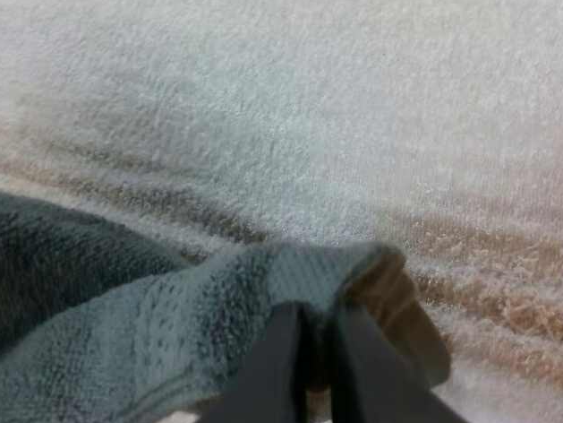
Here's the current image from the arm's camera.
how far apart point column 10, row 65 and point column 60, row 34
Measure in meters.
0.056 meters
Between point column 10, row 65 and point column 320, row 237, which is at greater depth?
point column 10, row 65
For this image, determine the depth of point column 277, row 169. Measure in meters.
0.394 meters
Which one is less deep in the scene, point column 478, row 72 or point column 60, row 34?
point column 478, row 72
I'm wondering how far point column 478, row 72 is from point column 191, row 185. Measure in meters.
0.216 meters
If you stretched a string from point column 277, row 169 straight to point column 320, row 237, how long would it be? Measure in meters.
0.060 meters
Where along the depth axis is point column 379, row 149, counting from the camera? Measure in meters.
0.372 meters
